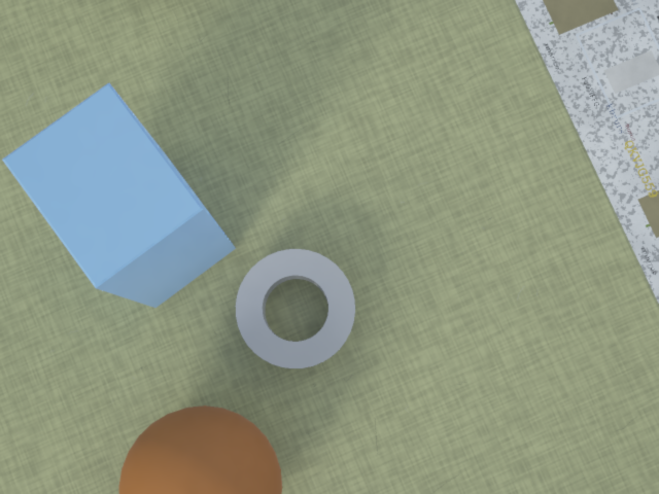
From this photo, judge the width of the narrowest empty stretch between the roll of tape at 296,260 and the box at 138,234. Approx. 1.5 cm
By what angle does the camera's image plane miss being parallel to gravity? Approx. 83°
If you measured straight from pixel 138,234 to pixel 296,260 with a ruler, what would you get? Approx. 11.8 cm
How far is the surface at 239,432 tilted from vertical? Approx. 28°
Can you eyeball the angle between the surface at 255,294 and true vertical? Approx. 90°
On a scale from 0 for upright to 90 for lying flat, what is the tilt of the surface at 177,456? Approx. 61°
